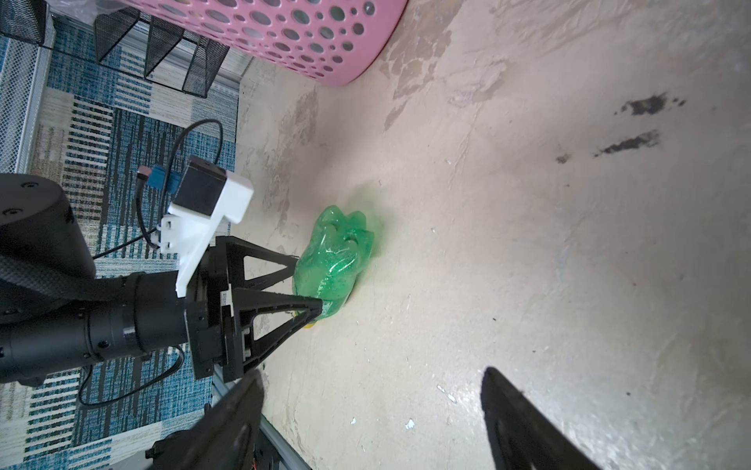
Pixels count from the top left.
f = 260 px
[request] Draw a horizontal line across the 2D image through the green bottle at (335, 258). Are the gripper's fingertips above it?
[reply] Nope.
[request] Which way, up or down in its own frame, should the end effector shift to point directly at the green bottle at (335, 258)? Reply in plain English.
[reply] In the tool frame, pointing straight at the green bottle at (335, 258) requires the gripper to move down.
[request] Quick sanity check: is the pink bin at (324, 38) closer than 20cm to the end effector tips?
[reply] nope
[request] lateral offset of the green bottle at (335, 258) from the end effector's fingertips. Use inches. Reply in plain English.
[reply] Laterally, the green bottle at (335, 258) lies away from the gripper tips by 1.1in left.
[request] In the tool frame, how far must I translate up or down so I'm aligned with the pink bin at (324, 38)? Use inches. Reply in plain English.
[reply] In gripper coordinates, the vertical correction needed to align with the pink bin at (324, 38) is 5.0in up.
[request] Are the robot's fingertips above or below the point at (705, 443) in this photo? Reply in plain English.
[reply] In the photo, the robot's fingertips are above the point at (705, 443).
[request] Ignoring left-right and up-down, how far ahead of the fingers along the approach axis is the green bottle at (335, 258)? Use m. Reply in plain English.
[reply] The gripper's remaining advance to be level with the green bottle at (335, 258) is 0.130m.
